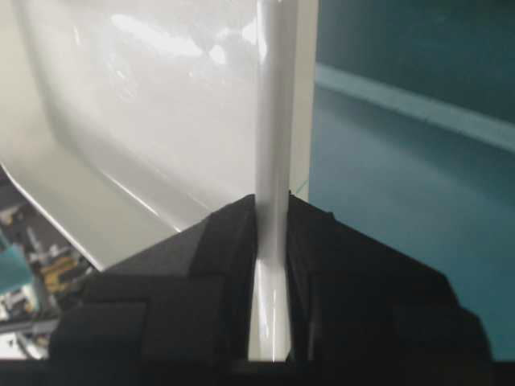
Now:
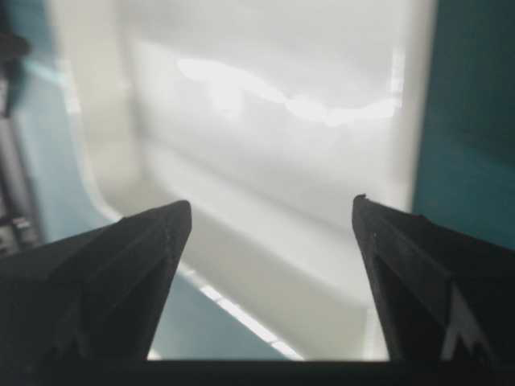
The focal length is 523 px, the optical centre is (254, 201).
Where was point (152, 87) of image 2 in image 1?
out of view
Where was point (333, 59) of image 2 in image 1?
out of view
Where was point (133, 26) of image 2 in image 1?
out of view
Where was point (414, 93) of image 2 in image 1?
out of view
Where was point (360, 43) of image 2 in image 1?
out of view
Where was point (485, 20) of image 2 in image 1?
out of view
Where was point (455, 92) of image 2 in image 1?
out of view
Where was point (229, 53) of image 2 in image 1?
out of view
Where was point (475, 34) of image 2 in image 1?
out of view
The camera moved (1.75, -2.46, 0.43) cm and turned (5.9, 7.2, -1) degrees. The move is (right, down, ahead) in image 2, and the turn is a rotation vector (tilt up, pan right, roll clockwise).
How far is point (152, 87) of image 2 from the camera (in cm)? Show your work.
Same point in image 1: out of view, so can't triangulate
Depth ≈ 35.1 cm
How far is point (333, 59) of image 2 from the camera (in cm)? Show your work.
Same point in image 1: out of view, so can't triangulate
Depth ≈ 23.0 cm
